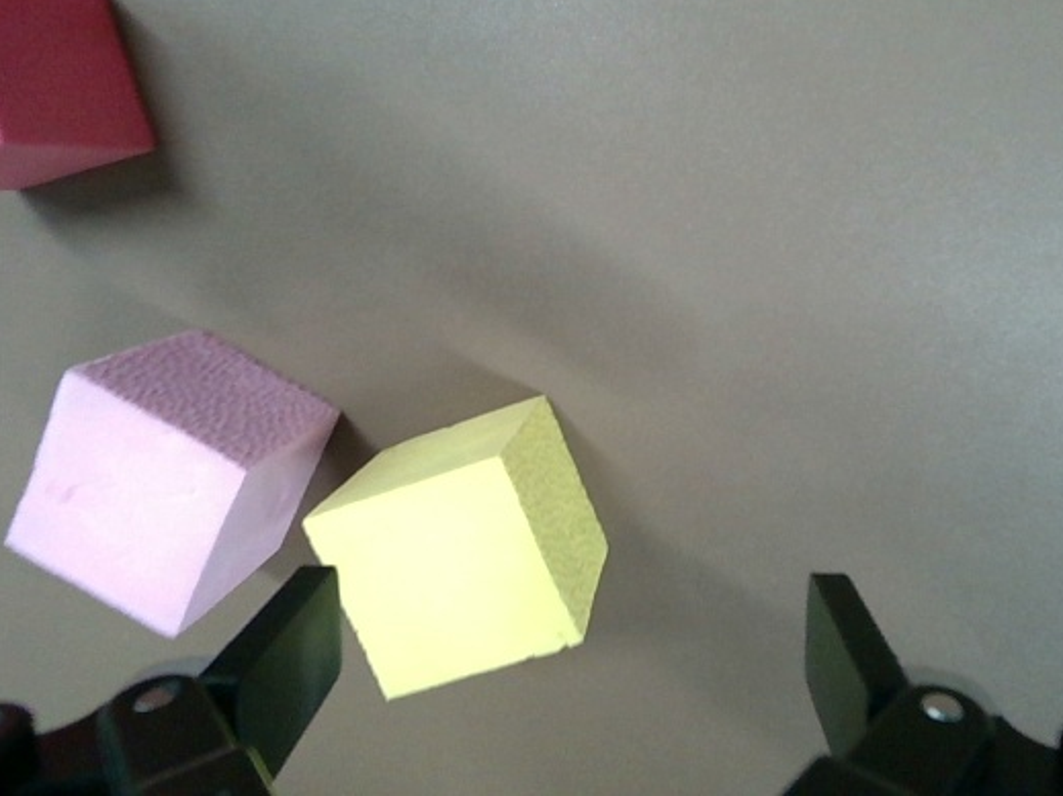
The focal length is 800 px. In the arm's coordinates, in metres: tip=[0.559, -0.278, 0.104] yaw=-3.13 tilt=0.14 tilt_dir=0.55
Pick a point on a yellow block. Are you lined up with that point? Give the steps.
Yellow block: at (461, 539)
Going straight down, the gripper lands at: (634, 444)
Offset right in the picture ≈ -0.042 m
Offset up in the picture ≈ -0.010 m
Picture right, in the arm's axes = (cos(yaw), sin(yaw)) = (cos(-3.13), sin(-3.13)) = (-1.000, -0.012)
Picture up, in the arm's axes = (-sin(yaw), cos(yaw)) = (0.012, -1.000)
Move = offset right × picture right + offset up × picture up = -0.042 × (-1.000, -0.012) + (-0.010) × (0.012, -1.000) = (0.042, 0.011) m
New position = tip + move = (0.559, -0.278) + (0.042, 0.011) = (0.601, -0.267) m
Distance to move = √(0.042² + 0.011²) = 0.043 m
Lined up (within 0.02 m)? 0.043 ≥ 0.02, so no
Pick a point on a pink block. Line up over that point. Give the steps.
Pink block: at (179, 453)
Going straight down, the gripper lands at: (634, 444)
Offset right in the picture ≈ -0.124 m
Offset up in the picture ≈ 0.013 m
Picture right, in the arm's axes = (cos(yaw), sin(yaw)) = (cos(-3.13), sin(-3.13)) = (-1.000, -0.012)
Picture up, in the arm's axes = (-sin(yaw), cos(yaw)) = (0.012, -1.000)
Move = offset right × picture right + offset up × picture up = -0.124 × (-1.000, -0.012) + 0.013 × (0.012, -1.000) = (0.124, -0.012) m
New position = tip + move = (0.559, -0.278) + (0.124, -0.012) = (0.683, -0.290) m
Distance to move = √(0.124² + (-0.012)²) = 0.125 m
Already lined up (within 0.02 m)? 0.125 ≥ 0.02, so no
